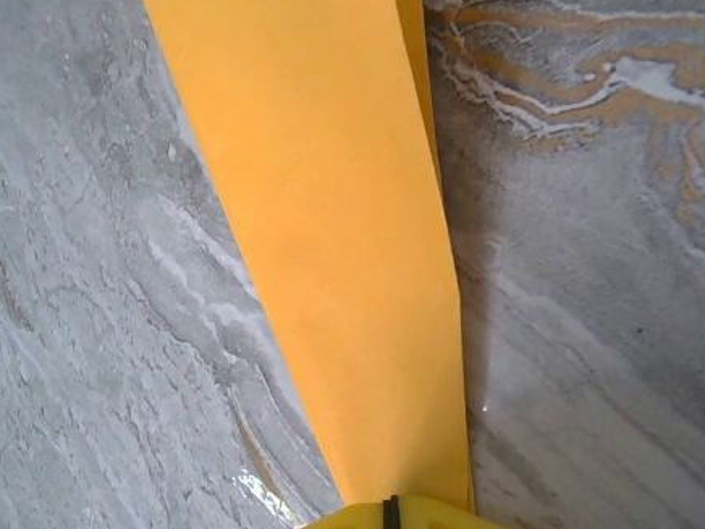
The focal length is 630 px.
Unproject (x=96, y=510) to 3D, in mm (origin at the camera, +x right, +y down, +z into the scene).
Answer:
(-62, 59, 152)

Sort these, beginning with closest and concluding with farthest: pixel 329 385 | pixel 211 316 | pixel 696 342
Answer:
pixel 696 342, pixel 329 385, pixel 211 316

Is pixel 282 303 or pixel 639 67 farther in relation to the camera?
pixel 282 303

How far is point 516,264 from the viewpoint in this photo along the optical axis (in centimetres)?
7.9

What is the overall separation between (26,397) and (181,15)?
0.366ft

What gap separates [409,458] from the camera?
8.9cm

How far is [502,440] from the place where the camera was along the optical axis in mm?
83

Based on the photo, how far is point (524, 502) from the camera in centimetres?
8.1

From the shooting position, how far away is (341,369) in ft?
0.313

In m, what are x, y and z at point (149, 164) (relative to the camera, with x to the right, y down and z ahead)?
(-0.039, -0.019, 0.125)

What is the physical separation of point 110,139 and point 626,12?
0.334 ft

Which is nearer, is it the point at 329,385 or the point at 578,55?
the point at 578,55

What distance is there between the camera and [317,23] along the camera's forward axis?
0.296 ft

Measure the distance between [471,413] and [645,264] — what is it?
0.031 metres

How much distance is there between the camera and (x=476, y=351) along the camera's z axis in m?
0.084

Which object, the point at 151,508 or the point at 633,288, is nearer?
the point at 633,288

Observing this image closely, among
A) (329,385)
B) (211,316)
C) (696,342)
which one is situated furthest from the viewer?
(211,316)

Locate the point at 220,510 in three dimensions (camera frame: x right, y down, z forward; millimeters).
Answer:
(-26, 48, 122)

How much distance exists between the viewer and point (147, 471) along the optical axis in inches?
5.36

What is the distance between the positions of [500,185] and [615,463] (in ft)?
0.121

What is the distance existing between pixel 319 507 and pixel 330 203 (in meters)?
0.051

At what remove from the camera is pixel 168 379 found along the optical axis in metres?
0.128

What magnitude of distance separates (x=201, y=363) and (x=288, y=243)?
36 millimetres
